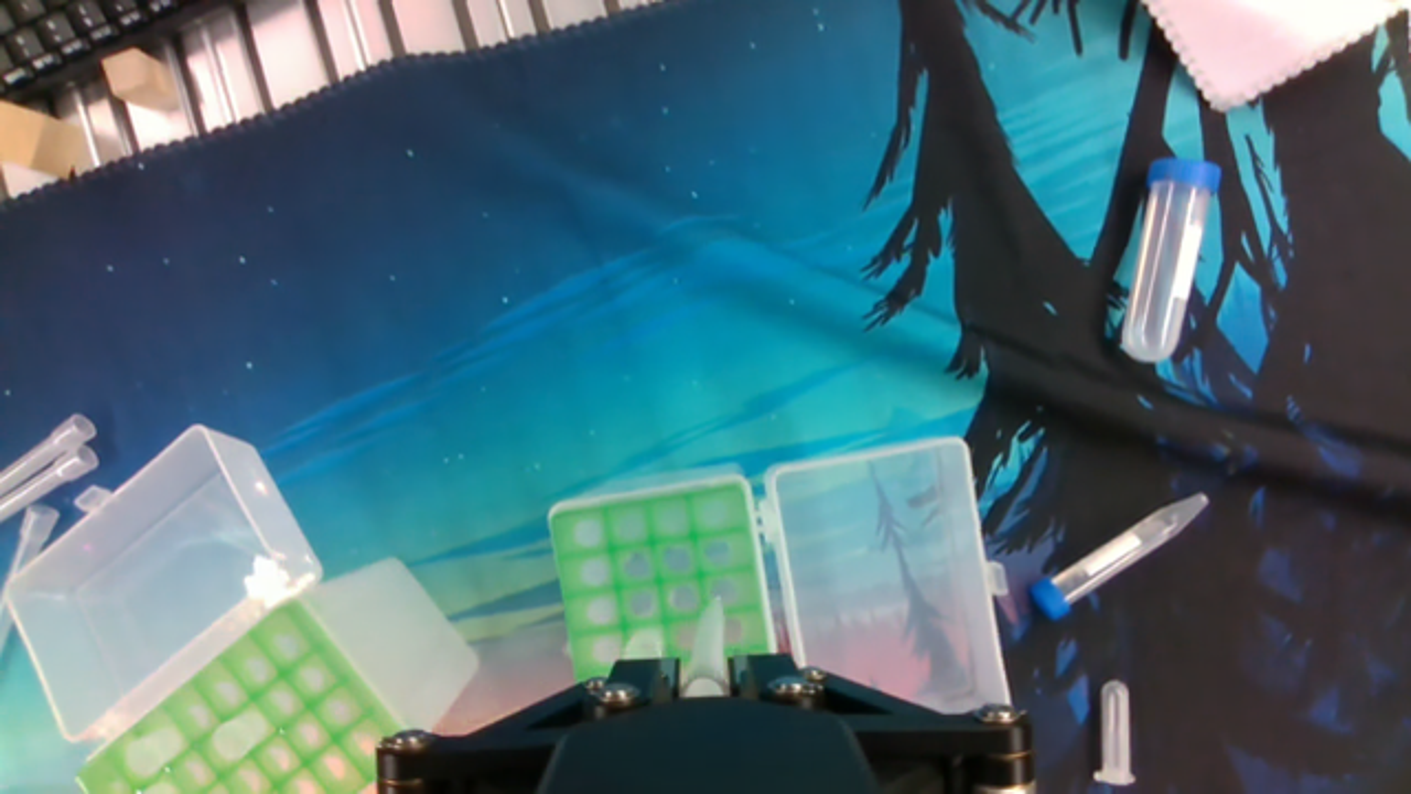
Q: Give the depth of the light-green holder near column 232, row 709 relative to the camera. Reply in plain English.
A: The camera sees the light-green holder near column 232, row 709 at a depth of 42.7 centimetres.
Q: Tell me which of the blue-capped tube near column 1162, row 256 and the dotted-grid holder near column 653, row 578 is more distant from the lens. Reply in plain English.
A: Of the pair the blue-capped tube near column 1162, row 256 and the dotted-grid holder near column 653, row 578, the one farther out is the blue-capped tube.
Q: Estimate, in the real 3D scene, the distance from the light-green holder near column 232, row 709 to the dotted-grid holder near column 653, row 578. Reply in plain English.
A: The 3D distance between the light-green holder near column 232, row 709 and the dotted-grid holder near column 653, row 578 comes to 18.8 centimetres.
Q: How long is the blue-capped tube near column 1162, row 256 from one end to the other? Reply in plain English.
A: The length of the blue-capped tube near column 1162, row 256 is about 10.6 centimetres.
